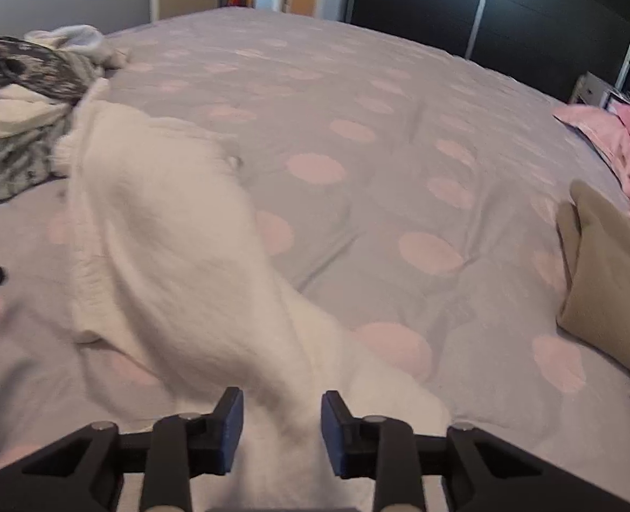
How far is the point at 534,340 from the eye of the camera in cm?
34.7

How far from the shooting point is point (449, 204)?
1.616ft

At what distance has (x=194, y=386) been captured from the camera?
0.230 meters

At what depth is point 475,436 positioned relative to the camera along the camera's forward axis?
82 mm

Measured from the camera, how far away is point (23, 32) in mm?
1238

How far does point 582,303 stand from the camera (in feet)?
1.134

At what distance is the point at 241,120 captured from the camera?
56.8cm

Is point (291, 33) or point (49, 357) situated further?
point (291, 33)

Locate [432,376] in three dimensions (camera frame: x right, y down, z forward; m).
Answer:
(0.094, 0.092, 0.299)

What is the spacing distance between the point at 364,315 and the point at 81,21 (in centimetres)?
203.9

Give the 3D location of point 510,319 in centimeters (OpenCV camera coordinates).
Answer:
(19.3, 5.7, 36.1)

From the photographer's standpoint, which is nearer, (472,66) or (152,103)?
(152,103)

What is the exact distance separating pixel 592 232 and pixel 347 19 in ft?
7.480

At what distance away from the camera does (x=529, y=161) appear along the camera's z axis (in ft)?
2.226

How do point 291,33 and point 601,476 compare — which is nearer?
point 601,476

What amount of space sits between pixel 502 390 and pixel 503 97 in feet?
3.172

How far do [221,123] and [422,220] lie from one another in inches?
12.37
